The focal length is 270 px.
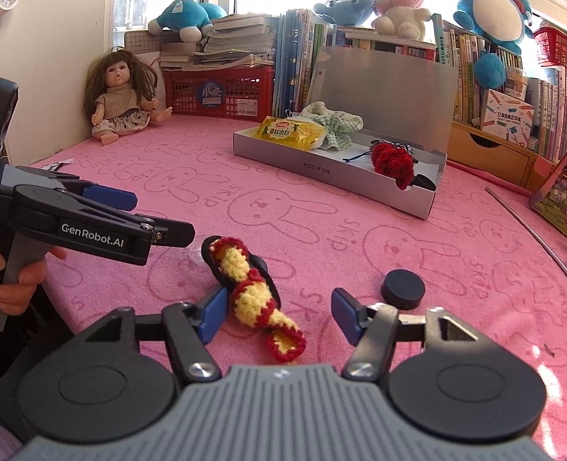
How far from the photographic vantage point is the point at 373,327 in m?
0.079

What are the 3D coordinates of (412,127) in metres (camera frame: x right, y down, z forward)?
(0.259, -0.205, 0.473)

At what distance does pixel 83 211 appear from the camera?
112 mm

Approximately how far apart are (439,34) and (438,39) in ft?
0.054

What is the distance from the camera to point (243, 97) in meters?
0.623

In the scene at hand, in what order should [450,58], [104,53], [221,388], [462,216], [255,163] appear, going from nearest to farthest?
1. [221,388]
2. [462,216]
3. [255,163]
4. [450,58]
5. [104,53]

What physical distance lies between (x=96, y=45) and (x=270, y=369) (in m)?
0.787

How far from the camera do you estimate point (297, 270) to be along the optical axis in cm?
20.4

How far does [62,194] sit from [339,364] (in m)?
0.188

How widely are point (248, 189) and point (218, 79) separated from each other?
0.490m

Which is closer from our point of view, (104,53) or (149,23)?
(104,53)

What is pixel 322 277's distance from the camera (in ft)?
0.652

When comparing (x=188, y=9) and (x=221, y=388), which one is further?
(x=188, y=9)

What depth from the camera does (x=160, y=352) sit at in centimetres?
13.4

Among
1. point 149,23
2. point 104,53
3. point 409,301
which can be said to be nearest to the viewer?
point 409,301

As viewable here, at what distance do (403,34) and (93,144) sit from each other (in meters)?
0.736

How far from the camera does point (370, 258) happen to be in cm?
21.9

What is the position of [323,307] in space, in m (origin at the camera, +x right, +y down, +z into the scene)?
(0.027, 0.051, 0.176)

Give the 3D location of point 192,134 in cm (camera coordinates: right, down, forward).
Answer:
(-18.9, -19.7, 51.6)

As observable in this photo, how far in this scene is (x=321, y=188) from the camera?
12.77 inches

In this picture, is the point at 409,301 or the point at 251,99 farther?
the point at 251,99

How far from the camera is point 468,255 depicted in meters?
0.228

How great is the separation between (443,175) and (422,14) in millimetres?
396
